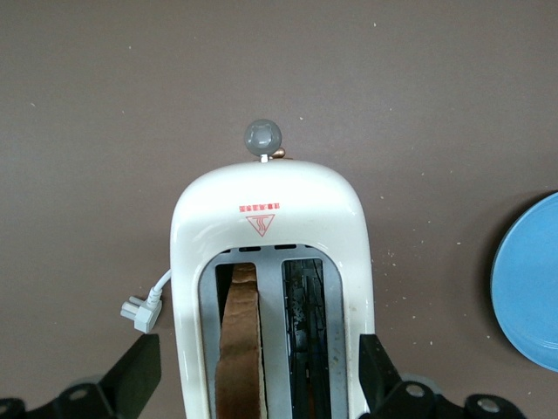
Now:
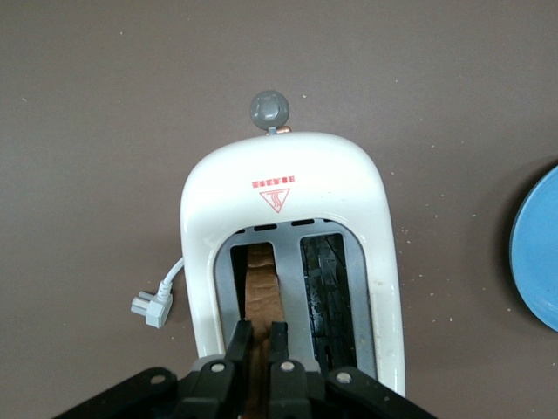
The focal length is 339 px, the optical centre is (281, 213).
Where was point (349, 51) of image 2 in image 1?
[347, 77]
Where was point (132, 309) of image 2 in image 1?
[122, 313]
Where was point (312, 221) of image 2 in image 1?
[294, 246]
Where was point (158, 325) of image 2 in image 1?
[146, 330]
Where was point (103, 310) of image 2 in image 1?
[93, 311]
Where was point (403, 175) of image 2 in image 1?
[392, 200]
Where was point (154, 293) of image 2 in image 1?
[144, 299]
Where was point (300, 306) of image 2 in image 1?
[278, 324]
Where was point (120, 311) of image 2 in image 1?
[110, 314]
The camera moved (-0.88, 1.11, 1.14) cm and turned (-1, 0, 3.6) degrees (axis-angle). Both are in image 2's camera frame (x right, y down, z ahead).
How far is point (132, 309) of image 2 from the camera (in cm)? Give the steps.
In image 1: (122, 313)
Lens distortion: small
Without the rotation = (122, 313) rotated by (1, 0, -3.6) degrees = (129, 316)
Shift in y = 316 − 309 = 7 px, too small to triangulate
Estimated depth ≈ 35.3 cm
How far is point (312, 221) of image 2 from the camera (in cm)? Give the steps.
In image 1: (294, 246)
Lens distortion: small
Without the rotation = (294, 246) rotated by (1, 0, -3.6) degrees = (296, 239)
Shift in y = 239 − 221 = 18 px
Pixels from centre = 239 − 213 = 26 px
Depth = (focal length × move down − pixels from centre × move ahead) / shift = (339 × 1.11 − 26 × 1.14) / 18 = (376.29 − 29.64) / 18 = 346.65 / 18 = 19.3 cm
